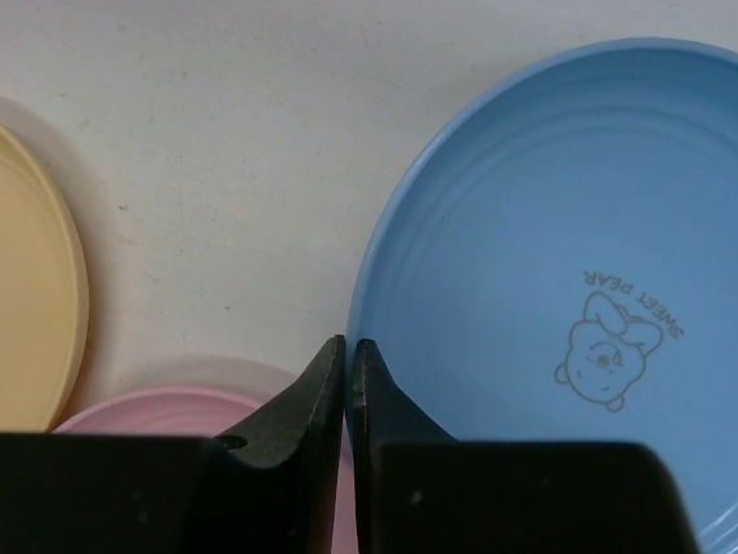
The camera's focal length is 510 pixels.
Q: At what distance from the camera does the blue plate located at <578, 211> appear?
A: 16.6 cm
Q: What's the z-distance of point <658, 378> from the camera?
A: 16.9 cm
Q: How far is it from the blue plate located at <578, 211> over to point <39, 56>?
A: 26.2 cm
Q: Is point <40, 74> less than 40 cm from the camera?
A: Yes
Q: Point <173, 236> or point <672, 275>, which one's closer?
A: Point <672, 275>
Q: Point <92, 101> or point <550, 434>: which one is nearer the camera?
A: Point <550, 434>
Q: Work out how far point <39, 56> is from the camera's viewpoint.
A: 25.1 cm
